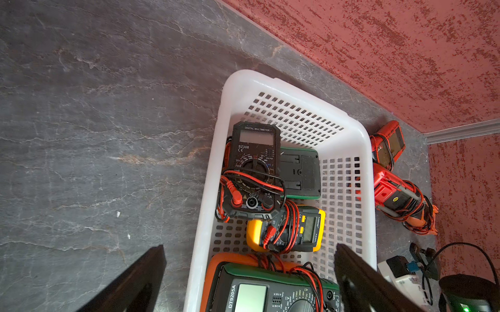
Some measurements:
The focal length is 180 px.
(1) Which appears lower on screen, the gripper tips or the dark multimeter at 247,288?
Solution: the dark multimeter at 247,288
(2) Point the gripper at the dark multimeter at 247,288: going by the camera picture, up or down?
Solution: down
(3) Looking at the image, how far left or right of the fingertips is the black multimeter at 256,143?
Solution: right 10 mm
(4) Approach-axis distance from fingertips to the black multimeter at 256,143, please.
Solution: 146 mm
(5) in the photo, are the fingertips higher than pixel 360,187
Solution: no
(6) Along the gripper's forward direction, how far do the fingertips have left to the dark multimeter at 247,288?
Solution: 46 mm
